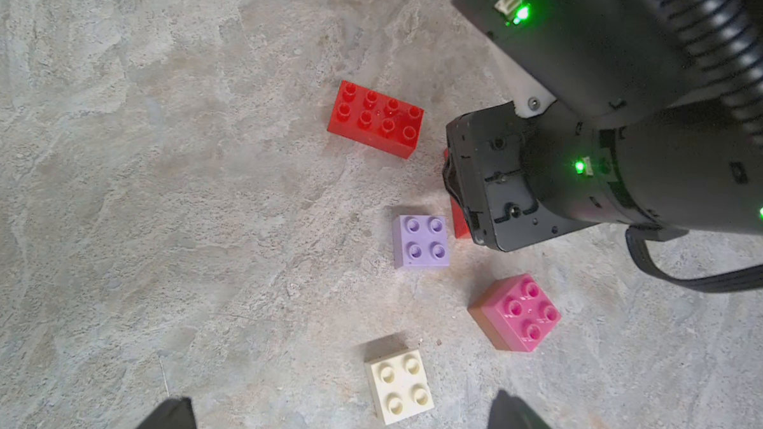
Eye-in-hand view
> Would the pink brick at pixel column 521, row 313 have to shift right in the image to move horizontally toward the oblong red brick at pixel column 375, row 118?
no
> Would pulling the oblong red brick at pixel column 375, row 118 toward the pink brick at pixel column 521, row 313 mean dragging it to the left in the image?
no
> To get closer to the brown brick at pixel column 485, row 324, which way should the gripper slide sideways in the camera's view, left or right?
right
